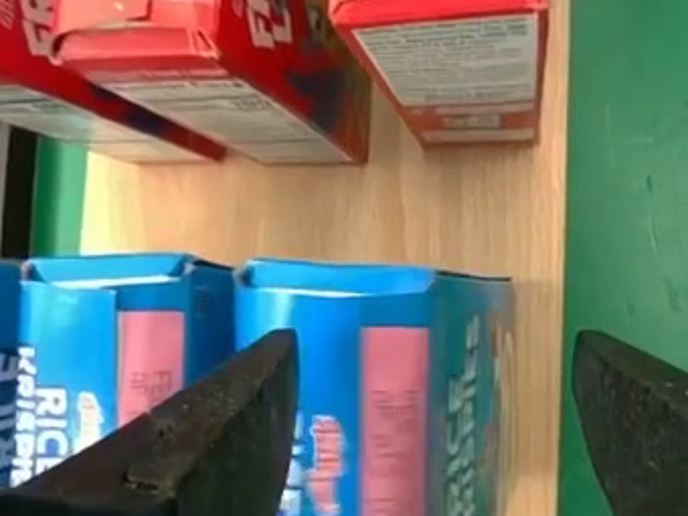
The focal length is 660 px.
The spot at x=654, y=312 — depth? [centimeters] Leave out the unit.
25.7
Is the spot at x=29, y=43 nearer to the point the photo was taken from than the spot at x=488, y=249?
yep
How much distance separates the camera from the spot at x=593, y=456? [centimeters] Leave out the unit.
9.6
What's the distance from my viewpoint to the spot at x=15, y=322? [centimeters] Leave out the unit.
17.2
